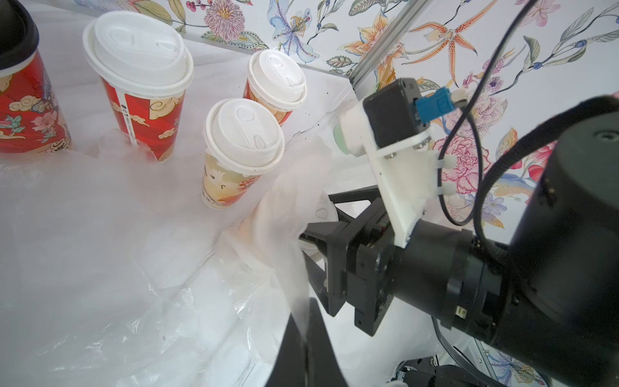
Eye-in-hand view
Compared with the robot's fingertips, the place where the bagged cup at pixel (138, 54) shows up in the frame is higher.
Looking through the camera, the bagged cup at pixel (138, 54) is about 20.2 centimeters away.
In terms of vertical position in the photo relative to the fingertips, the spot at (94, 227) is further up.
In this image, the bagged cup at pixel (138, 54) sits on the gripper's left.
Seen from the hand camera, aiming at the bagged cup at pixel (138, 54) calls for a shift up.
